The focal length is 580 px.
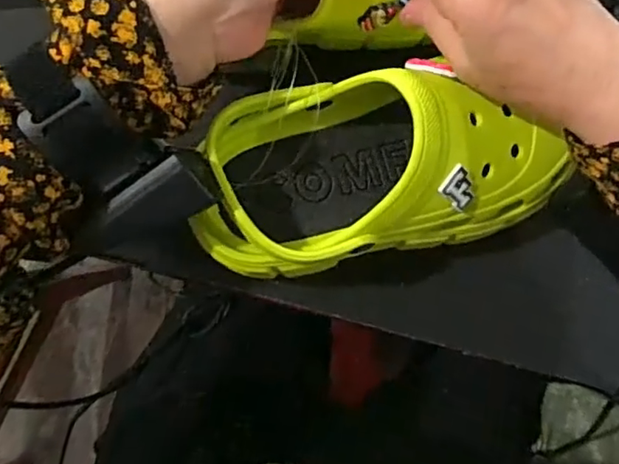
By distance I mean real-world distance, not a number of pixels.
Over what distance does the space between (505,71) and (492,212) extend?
0.314ft

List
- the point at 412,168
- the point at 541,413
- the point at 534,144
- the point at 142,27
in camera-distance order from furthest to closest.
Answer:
1. the point at 541,413
2. the point at 534,144
3. the point at 412,168
4. the point at 142,27

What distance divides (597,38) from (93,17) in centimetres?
22.4

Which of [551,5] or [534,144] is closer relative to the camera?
[551,5]

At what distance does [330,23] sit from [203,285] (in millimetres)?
355

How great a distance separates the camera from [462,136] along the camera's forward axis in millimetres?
305

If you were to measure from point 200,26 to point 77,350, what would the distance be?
42.20 inches

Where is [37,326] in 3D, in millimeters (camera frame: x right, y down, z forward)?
(-408, 140, 928)

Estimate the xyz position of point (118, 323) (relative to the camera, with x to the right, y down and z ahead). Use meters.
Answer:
(-0.381, 0.181, 1.221)

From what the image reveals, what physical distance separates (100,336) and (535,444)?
86.6 centimetres

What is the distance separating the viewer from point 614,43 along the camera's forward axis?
260 mm

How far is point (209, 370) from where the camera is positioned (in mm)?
601

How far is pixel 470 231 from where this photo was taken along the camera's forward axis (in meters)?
0.348

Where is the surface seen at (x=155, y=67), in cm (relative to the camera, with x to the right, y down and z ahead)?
(-6.7, -7.2, 25.6)

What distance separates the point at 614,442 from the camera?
2.018 ft

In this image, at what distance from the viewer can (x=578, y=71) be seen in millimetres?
260

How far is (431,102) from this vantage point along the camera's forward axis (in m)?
0.292

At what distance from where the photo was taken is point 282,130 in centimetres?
35.0

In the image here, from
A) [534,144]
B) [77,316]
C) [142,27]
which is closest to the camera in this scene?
[142,27]

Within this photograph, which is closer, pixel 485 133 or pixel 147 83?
pixel 147 83

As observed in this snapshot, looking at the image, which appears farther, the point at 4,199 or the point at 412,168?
the point at 412,168

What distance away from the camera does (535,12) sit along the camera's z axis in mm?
254

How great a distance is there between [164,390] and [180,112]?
384 millimetres
